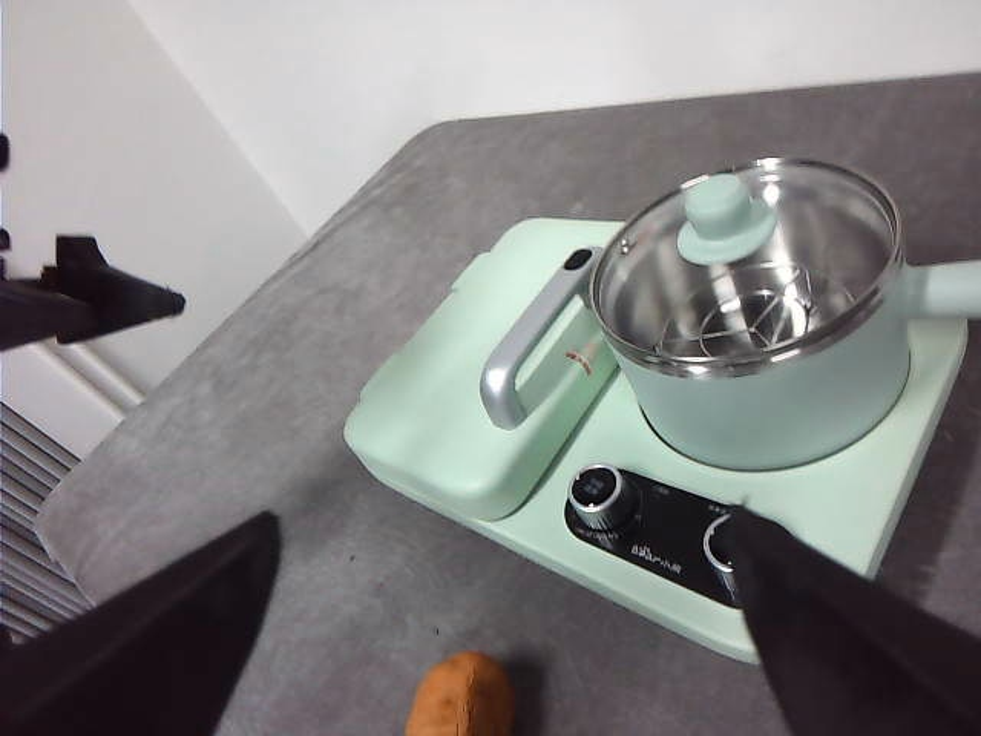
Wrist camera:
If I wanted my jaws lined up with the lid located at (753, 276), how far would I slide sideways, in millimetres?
131 millimetres right.
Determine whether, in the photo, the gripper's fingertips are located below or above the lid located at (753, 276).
Below.
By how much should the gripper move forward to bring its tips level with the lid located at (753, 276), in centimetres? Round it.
25 centimetres.
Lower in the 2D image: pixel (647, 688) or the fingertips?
Pixel (647, 688).
